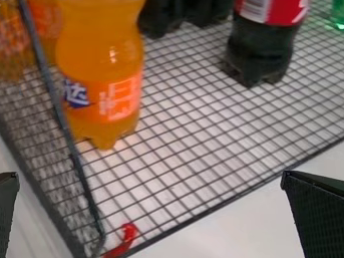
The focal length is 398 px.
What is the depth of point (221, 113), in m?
0.331
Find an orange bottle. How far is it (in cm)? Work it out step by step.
Location: (98, 28)
Edge pixels: (58, 29), (139, 29)
Size in pixels = 139 - 58 = 81 px
Actual size ≈ 5.1 cm
Distance = focal length × actual size / size in pixels = 398 × 5.1 / 81 = 25.1 cm
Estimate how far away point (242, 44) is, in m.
0.335
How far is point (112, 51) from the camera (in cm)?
24.7
